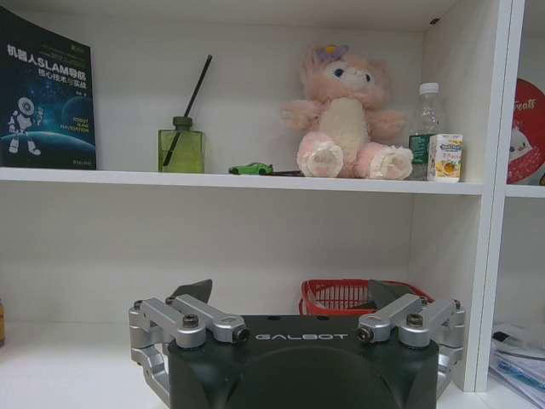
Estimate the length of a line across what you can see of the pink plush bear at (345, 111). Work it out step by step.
Real size ≈ 22.9 cm
Opposite edges: (283, 109), (401, 114)
Apparent size = √((401 − 283)² + (114 − 109)²) = 118 px
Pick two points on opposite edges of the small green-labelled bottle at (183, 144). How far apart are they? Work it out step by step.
Real size ≈ 9.3 cm
Opposite edges: (158, 144), (203, 144)
Apparent size = 203 − 158 = 45 px
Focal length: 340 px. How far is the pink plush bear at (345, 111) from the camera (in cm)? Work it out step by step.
Depth = focal length × real size ÷ apparent size = 340 × 22.9 ÷ 118 = 66.0 cm
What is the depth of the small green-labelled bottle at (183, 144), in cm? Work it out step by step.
Depth = focal length × real size ÷ apparent size = 340 × 9.3 ÷ 45 = 70.3 cm
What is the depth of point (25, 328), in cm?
72.4
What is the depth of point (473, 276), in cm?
53.6
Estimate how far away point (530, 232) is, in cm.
77.5
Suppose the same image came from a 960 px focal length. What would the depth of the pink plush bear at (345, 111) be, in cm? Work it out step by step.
Depth = focal length × real size ÷ apparent size = 960 × 22.9 ÷ 118 = 186.3 cm
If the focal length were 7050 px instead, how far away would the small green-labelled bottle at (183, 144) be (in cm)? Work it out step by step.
Depth = focal length × real size ÷ apparent size = 7050 × 9.3 ÷ 45 = 1457.0 cm
